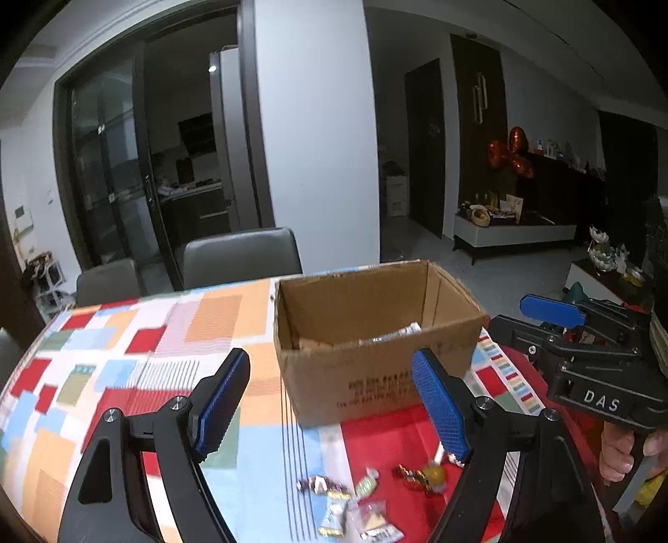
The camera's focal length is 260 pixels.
Estimate depth: pixel column 334, row 180. I need it in cm. Roughly is fine. 130
What's the distance from my viewpoint to pixel column 263, row 432 (cm)? Roughly is fine. 30
From the viewpoint of this shot, is pixel column 514, row 285 under 80 cm away? Yes or no? no
depth from camera for pixel column 459, row 387
I need it in cm. Roughly is fine. 9
depth of pixel column 382, row 357
I need it in cm. Roughly is fine. 25
Between pixel column 443, row 194 and pixel column 403, row 161, what's closest to the camera? pixel column 443, row 194
distance pixel column 443, row 194 and pixel column 403, row 161
I need it in cm. Roughly is fine. 111
